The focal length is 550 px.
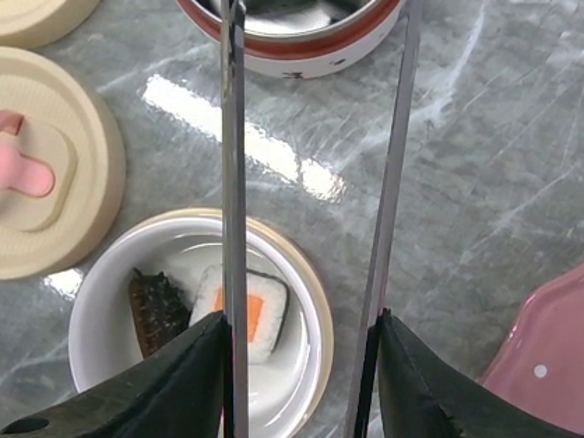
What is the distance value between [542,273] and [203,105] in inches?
7.60

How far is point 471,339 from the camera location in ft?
0.89

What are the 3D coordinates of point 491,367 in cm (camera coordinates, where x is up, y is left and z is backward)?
(-6.9, -9.3, -24.9)

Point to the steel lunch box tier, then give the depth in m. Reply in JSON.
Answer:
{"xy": [284, 42], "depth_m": 0.235}

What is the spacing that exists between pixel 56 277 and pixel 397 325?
225mm

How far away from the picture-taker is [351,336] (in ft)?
0.91

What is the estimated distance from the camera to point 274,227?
0.28 meters

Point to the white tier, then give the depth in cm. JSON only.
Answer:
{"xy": [94, 309], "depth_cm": 24.1}

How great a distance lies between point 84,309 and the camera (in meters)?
0.24

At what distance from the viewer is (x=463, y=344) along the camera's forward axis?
0.27 m

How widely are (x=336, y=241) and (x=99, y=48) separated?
159 mm

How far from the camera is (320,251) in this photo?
0.28 m

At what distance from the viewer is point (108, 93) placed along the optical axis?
29.6 centimetres

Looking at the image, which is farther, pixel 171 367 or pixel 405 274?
pixel 405 274

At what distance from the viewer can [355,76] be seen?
0.28m

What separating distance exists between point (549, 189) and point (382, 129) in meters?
0.09

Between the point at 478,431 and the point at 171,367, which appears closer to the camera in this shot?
the point at 478,431

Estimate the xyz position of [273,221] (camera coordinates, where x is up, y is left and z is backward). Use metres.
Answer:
(-0.002, 0.009, -0.285)
